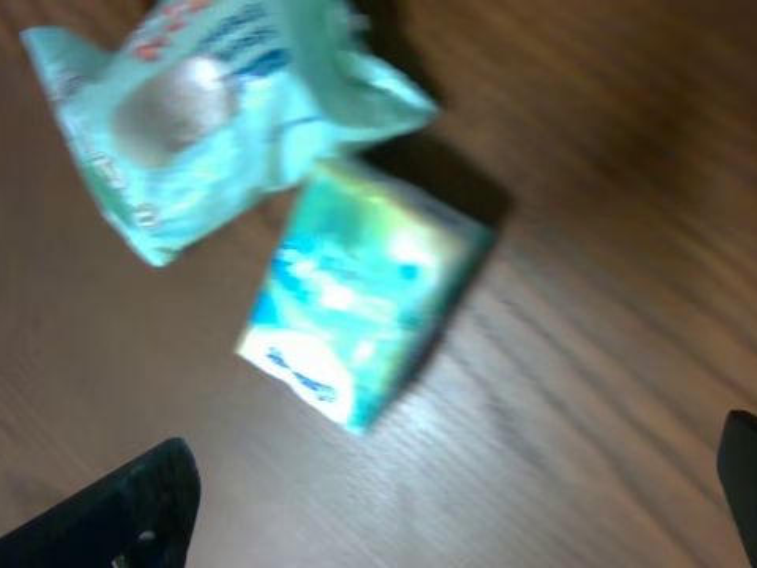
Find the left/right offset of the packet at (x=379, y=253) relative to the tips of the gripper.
0.7 inches left

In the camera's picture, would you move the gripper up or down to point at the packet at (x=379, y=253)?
up

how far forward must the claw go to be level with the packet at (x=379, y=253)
2.4 inches

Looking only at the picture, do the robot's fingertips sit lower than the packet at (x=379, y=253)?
yes

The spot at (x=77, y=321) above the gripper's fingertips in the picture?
yes

